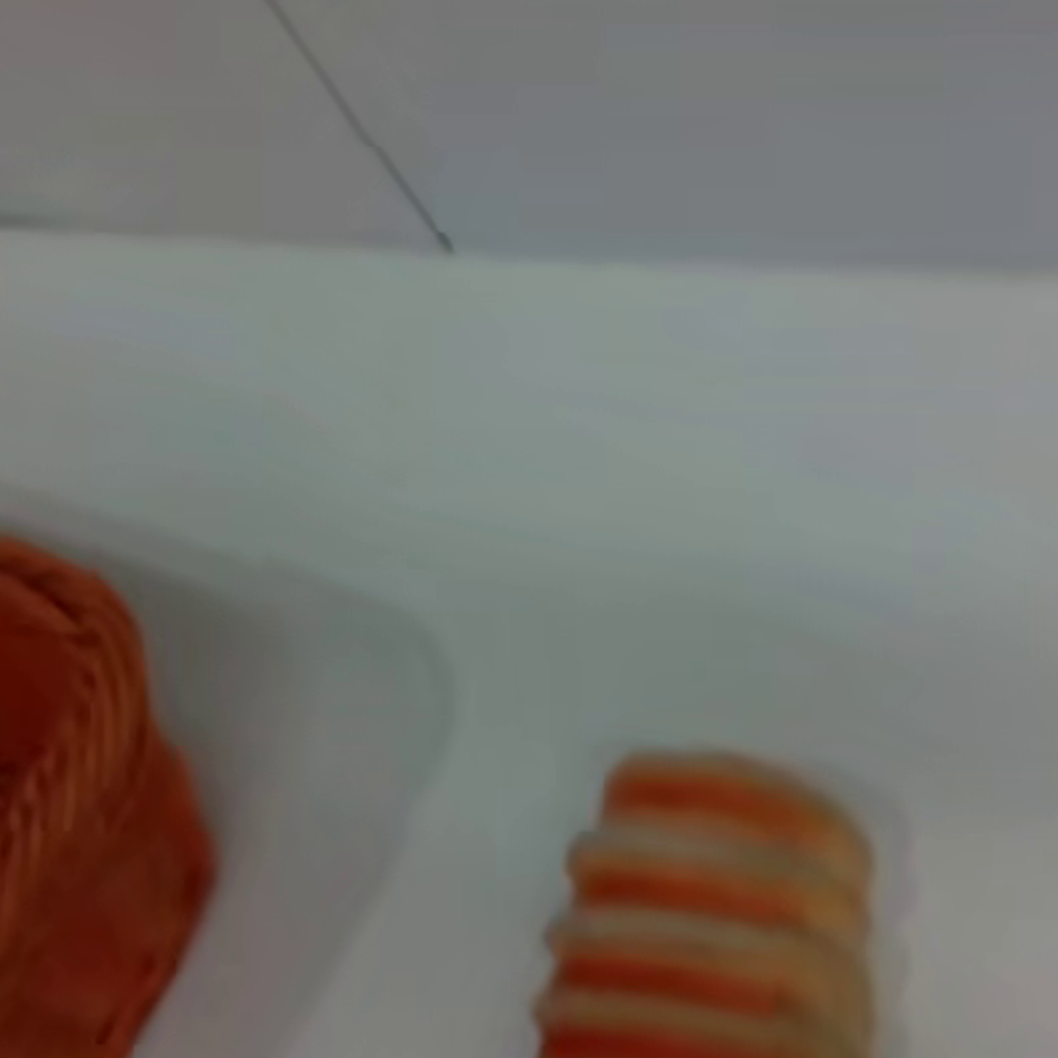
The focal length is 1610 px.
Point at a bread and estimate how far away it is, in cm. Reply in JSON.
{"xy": [714, 1021], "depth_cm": 28.8}
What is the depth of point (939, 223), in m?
0.378
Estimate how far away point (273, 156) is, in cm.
46.8
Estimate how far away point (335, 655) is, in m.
0.419
